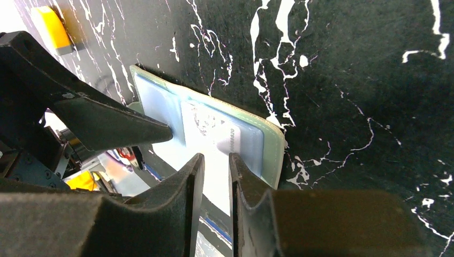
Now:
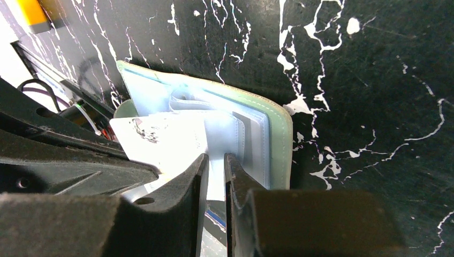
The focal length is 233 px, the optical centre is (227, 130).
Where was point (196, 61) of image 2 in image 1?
[192, 83]
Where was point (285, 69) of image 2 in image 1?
[260, 91]
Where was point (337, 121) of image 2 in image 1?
[301, 135]
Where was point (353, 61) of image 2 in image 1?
[307, 87]
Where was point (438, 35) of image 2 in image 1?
[358, 71]
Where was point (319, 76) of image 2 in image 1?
[284, 98]
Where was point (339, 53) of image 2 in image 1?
[296, 81]
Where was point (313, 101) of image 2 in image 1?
[283, 118]
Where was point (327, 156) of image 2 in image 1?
[298, 164]
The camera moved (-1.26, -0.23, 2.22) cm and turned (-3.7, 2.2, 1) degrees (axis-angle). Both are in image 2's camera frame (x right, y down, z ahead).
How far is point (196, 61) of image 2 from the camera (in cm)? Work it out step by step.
Same point in image 1: (192, 83)
Lens distortion: small
With the camera's turn undone = (192, 83) rotated by (3.7, -2.2, -1) degrees = (181, 67)
Shift in x = 181 - 196 = -15 px
Pixels from centre = 181 - 227 = -46 px
Depth = (focal length * move right - pixels from centre * move ahead) / shift = (233 * (-1.26) - (-46) * 2.22) / (-15) = (-293.58 - (-102.12)) / (-15) = -191.46 / (-15) = 12.8 cm
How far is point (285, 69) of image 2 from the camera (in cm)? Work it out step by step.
Same point in image 1: (260, 91)
Lens distortion: small
With the camera's turn undone = (260, 91) rotated by (3.7, -2.2, -1) degrees = (250, 75)
Shift in x = 250 - 285 = -35 px
Pixels from centre = 250 - 227 = 23 px
Depth = (focal length * move right - pixels from centre * move ahead) / shift = (233 * (-1.26) - 23 * 2.22) / (-35) = (-293.58 - 51.06) / (-35) = -344.64 / (-35) = 9.8 cm
